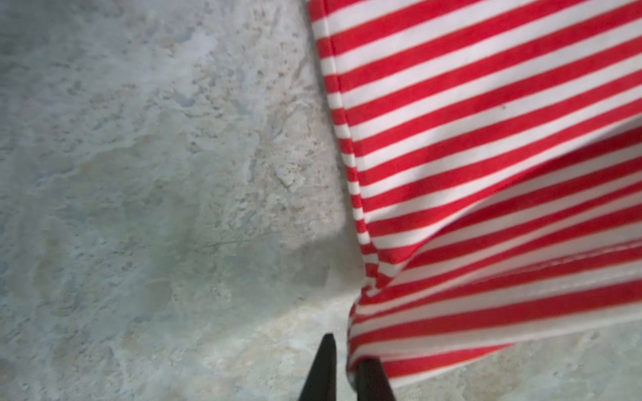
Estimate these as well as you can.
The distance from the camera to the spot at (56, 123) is 0.09 meters.
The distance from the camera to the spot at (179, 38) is 0.08 meters.
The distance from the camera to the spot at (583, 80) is 0.08 meters.
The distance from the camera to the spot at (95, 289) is 0.11 meters.
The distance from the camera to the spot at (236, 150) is 0.09 meters.
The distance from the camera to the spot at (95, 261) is 0.11 meters.
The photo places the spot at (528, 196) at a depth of 0.09 meters.
